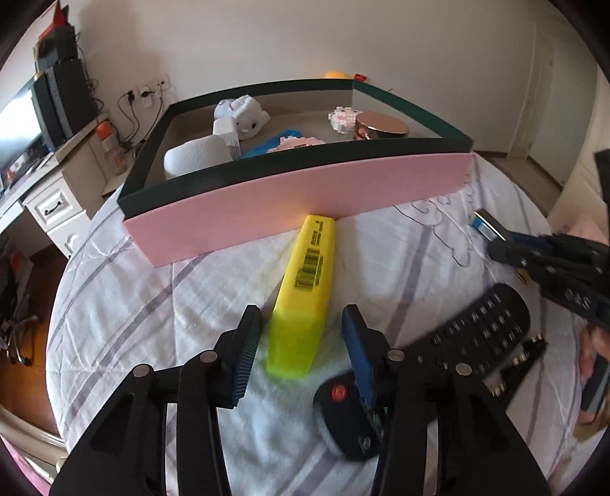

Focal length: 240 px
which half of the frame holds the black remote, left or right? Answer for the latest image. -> right
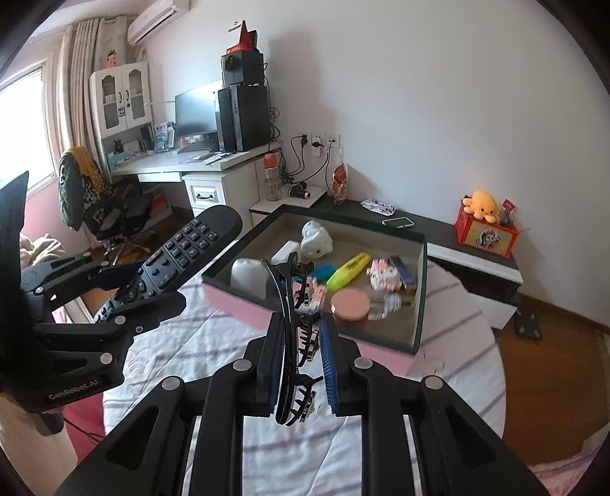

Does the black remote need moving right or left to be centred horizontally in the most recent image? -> right
